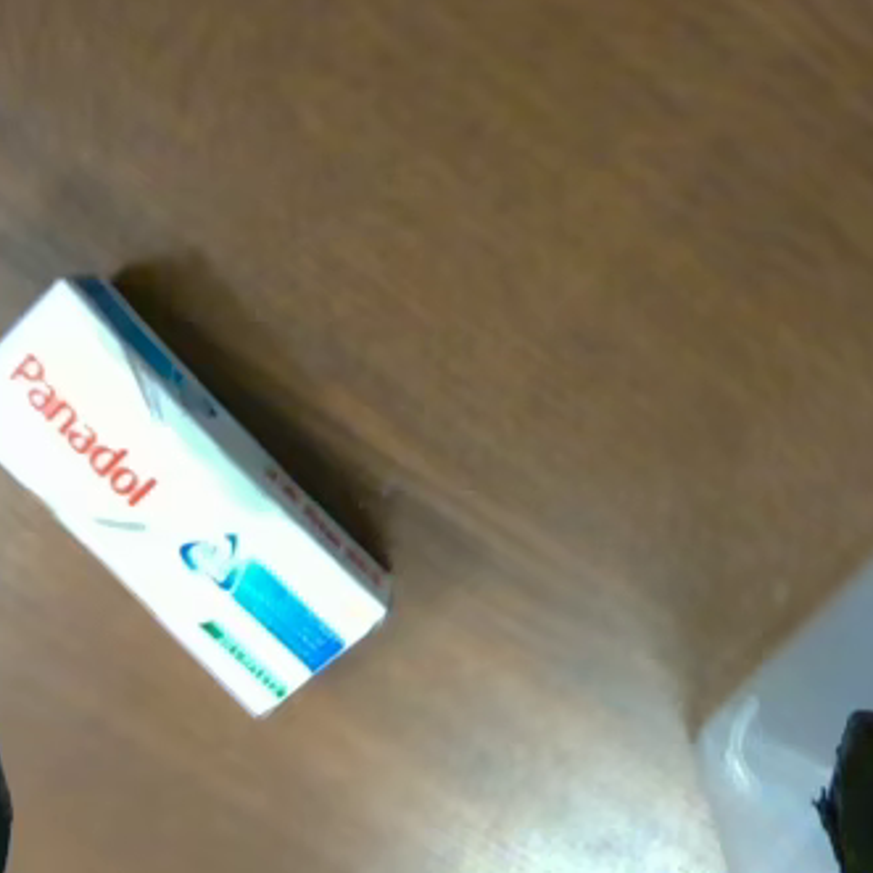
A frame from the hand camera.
width across the box:
5.1 centimetres.
length of the box:
12.0 centimetres.
camera range to the box:
22.0 centimetres.
